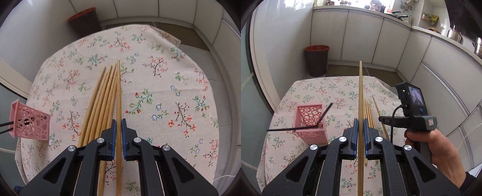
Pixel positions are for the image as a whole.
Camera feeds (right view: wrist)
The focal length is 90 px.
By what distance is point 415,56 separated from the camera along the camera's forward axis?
0.866 metres

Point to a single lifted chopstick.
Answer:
(360, 96)

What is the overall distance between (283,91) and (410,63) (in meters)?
1.297

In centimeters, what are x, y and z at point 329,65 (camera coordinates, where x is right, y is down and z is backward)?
(-41.0, -42.4, -108.3)

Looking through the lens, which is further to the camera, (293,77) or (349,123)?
(293,77)

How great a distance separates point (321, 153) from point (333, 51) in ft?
3.735

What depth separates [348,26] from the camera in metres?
0.780

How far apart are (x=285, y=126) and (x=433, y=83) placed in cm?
105.4

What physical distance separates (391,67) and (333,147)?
1.364m

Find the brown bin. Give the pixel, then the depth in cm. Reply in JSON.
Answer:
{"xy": [317, 60], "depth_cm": 75.9}

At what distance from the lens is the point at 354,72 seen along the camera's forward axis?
3.508 ft

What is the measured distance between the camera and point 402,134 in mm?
309

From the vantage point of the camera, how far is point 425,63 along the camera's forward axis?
28.76 inches

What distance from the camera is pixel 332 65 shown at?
109.1cm

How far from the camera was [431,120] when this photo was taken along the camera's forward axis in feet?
0.480

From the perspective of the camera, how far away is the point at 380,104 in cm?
40.1

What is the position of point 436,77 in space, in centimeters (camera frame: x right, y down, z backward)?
(67.7, -19.6, -61.6)

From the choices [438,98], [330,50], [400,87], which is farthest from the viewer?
[330,50]

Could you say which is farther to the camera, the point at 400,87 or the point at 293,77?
the point at 293,77
